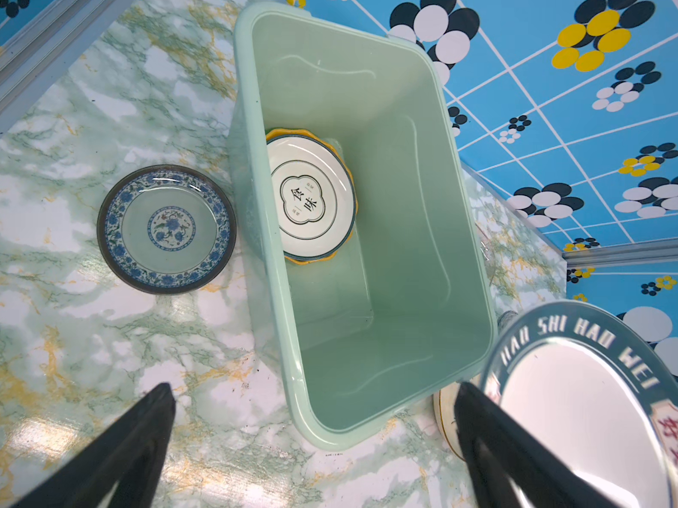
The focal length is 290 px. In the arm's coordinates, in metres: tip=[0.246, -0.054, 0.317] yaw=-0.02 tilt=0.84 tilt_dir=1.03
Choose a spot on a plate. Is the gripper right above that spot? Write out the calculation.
Plate: at (165, 216)
Going straight down, the gripper lands at: (189, 333)
Gap right in the picture: about -0.042 m
Gap up in the picture: about 0.136 m
Picture right, in the arm's axes = (cos(yaw), sin(yaw)) = (cos(-0.02), sin(-0.02)) = (1.000, -0.020)
Picture up, in the arm's axes = (-sin(yaw), cos(yaw)) = (0.020, 1.000)
Move = gap right * picture right + gap up * picture up = -0.042 * (1.000, -0.020) + 0.136 * (0.020, 1.000) = (-0.039, 0.137) m
New position = tip + move = (0.246, -0.054) + (-0.039, 0.137) = (0.207, 0.083) m
Distance to move = sqrt((-0.039)^2 + 0.137^2) = 0.142 m
Lined up (within 0.02 m)? 0.142 >= 0.02, so no
